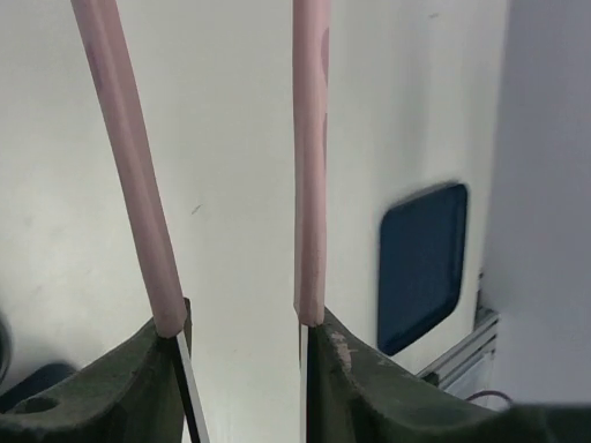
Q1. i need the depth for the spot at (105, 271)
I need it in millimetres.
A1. 325 millimetres.

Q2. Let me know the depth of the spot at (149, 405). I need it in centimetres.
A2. 7.8 centimetres.

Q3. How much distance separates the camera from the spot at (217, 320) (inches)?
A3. 16.1 inches.

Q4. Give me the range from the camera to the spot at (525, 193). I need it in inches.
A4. 31.6 inches.

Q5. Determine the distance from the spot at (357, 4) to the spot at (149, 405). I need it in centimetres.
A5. 44.1 centimetres.

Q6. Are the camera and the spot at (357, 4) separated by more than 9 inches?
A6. Yes.

